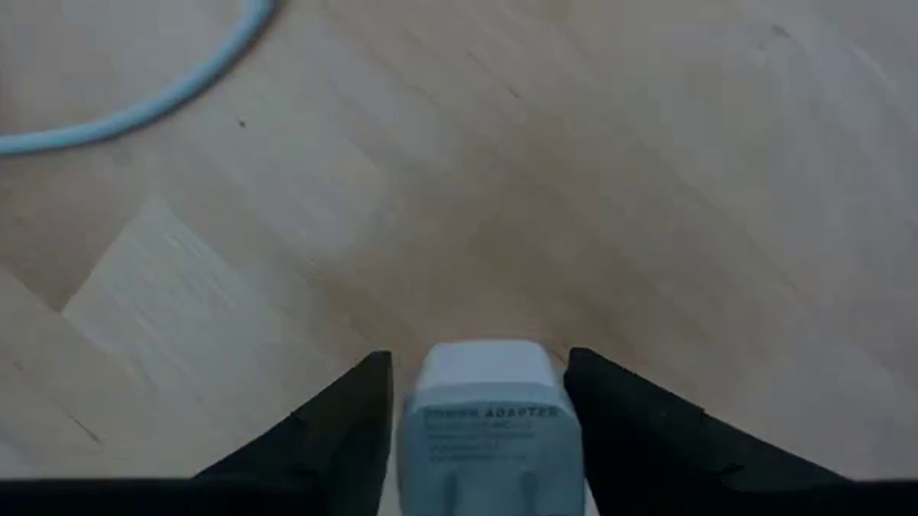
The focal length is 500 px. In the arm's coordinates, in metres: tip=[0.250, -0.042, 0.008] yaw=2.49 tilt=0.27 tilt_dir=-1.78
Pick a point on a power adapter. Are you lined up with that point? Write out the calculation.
Power adapter: pixel (491, 437)
Where the gripper would land: (478, 359)
Offset right in the image ≈ 0.002 m
Offset up in the image ≈ -0.005 m
Image right, in the arm's axes = (cos(yaw), sin(yaw)) = (cos(2.49), sin(2.49)) = (-0.795, 0.606)
Image up, in the arm's axes = (-sin(yaw), cos(yaw)) = (-0.606, -0.795)
Move = offset right × image right + offset up × image up = 0.002 × (-0.795, 0.606) + (-0.005) × (-0.606, -0.795) = (0.001, 0.005) m
New position = tip + move = (0.250, -0.042) + (0.001, 0.005) = (0.251, -0.037) m
Length of the move = √(0.001² + 0.005²) = 0.005 m
Lined up (within 0.02 m)? 0.005 < 0.02, so yes
